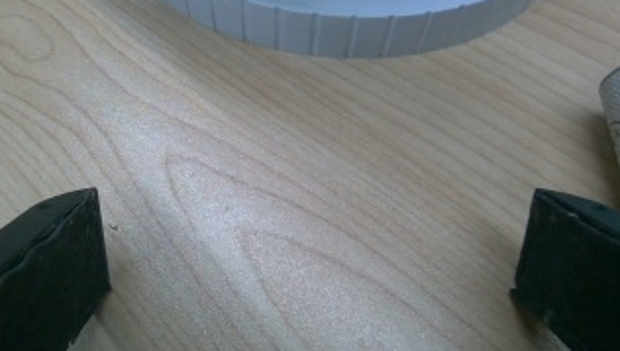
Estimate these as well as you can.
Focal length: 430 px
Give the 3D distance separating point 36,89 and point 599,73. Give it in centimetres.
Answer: My estimate is 16.1cm.
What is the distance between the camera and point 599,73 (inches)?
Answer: That's 5.1in.
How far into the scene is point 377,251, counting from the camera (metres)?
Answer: Estimated at 0.100m.
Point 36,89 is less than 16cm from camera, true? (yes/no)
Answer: Yes.
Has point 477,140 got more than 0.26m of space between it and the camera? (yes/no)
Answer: No.
